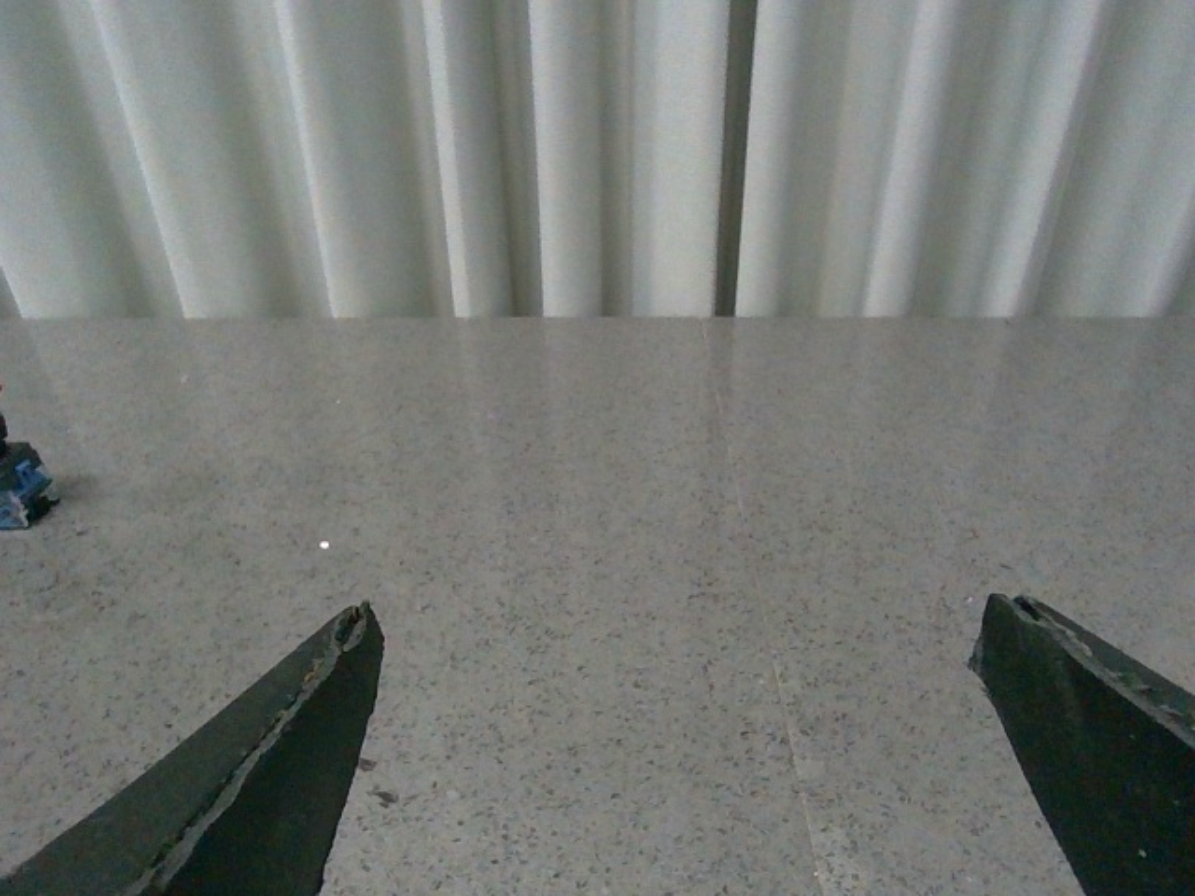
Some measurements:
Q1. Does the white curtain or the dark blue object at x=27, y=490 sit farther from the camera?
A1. white curtain

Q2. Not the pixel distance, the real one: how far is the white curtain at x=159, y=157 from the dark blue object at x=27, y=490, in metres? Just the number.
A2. 0.365

